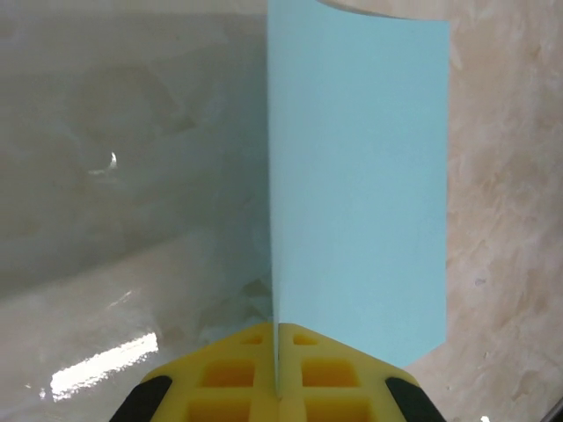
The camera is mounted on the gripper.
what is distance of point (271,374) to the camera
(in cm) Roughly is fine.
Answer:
about 6 cm
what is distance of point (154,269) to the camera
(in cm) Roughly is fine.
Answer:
about 12 cm
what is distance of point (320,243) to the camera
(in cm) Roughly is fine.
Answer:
about 15 cm
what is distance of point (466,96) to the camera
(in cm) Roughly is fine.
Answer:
about 19 cm
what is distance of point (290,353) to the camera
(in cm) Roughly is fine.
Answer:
about 7 cm
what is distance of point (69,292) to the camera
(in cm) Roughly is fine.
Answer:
about 11 cm
